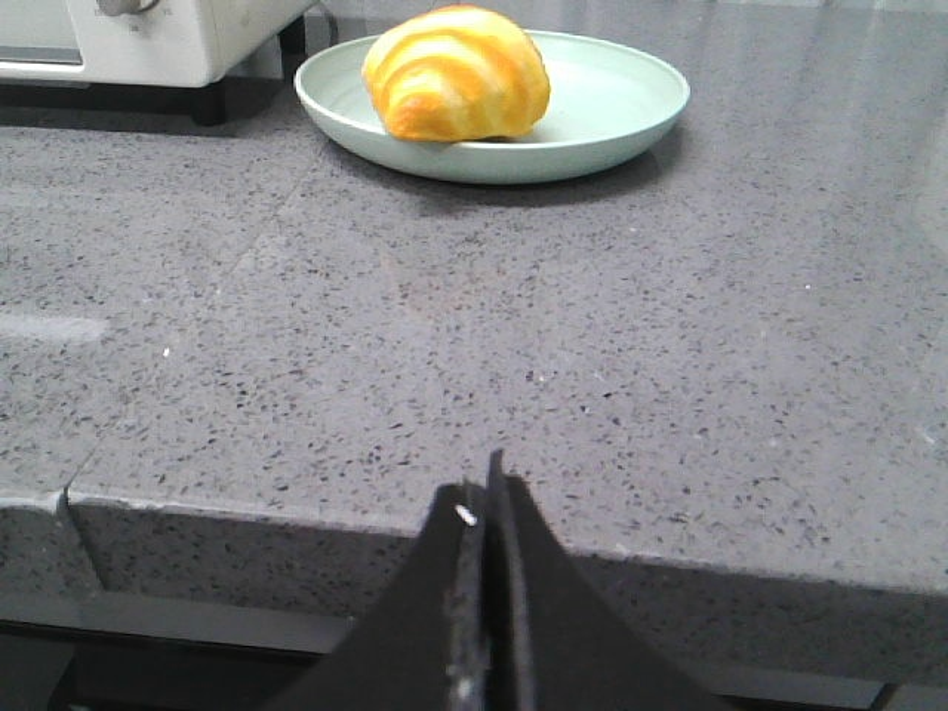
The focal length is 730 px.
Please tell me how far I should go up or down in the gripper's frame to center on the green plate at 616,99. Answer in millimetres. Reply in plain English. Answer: It's 52 mm up.
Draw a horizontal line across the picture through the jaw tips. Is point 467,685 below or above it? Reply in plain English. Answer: Point 467,685 appears below the jaw tips in the picture.
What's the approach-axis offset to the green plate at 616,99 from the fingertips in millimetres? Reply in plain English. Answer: Approximately 327 mm.
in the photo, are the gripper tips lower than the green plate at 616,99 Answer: Yes.
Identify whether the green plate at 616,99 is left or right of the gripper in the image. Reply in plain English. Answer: Right.
